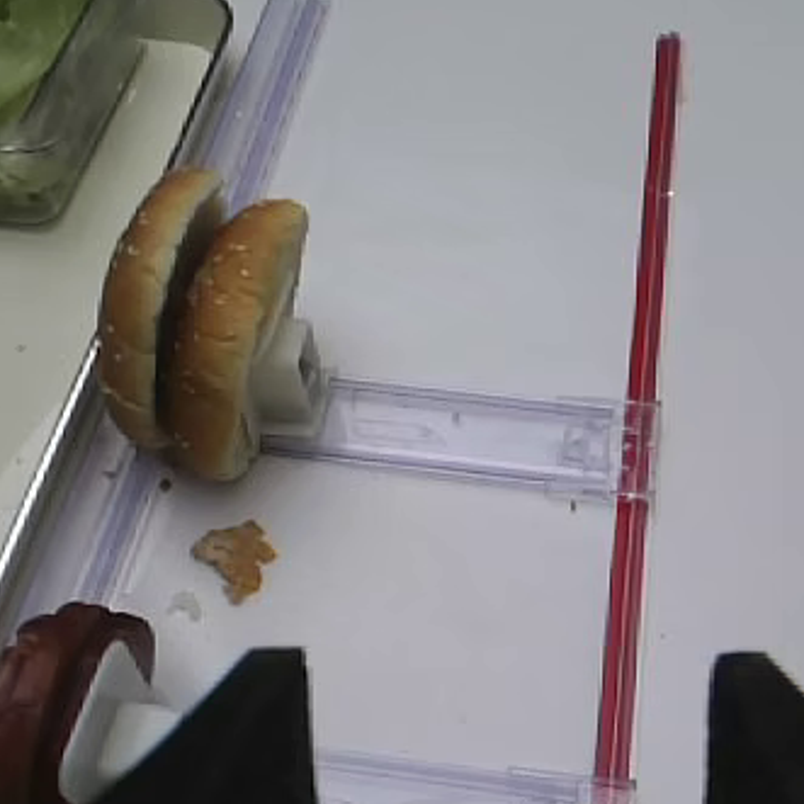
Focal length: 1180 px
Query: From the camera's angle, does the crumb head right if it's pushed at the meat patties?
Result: no
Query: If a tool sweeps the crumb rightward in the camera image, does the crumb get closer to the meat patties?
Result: no
